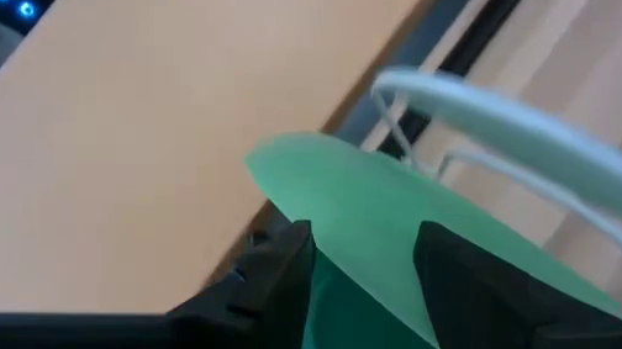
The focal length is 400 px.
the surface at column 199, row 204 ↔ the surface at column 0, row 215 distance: 37.3 cm
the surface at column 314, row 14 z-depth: 48.0 cm
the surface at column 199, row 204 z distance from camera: 45.7 cm
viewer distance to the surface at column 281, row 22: 49.6 cm
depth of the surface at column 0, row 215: 60.3 cm
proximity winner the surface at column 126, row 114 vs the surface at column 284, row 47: the surface at column 284, row 47
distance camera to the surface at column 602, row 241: 28.9 cm
